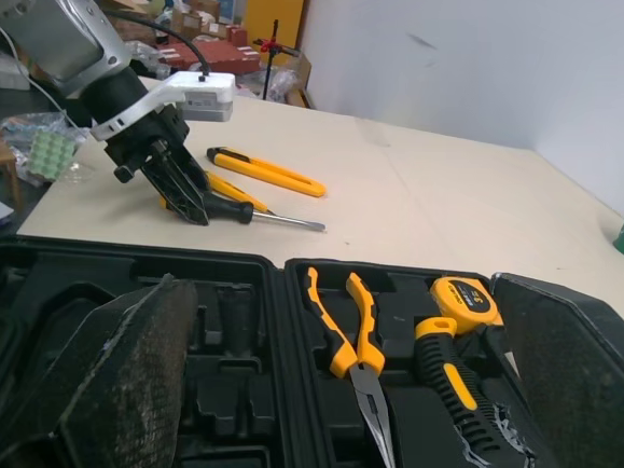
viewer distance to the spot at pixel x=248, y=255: 0.315m
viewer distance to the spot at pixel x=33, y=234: 0.321m
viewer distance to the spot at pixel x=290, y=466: 0.196m
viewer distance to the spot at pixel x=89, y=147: 0.455m
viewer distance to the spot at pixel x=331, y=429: 0.219m
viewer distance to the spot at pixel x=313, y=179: 0.521m
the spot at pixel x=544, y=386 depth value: 0.076m
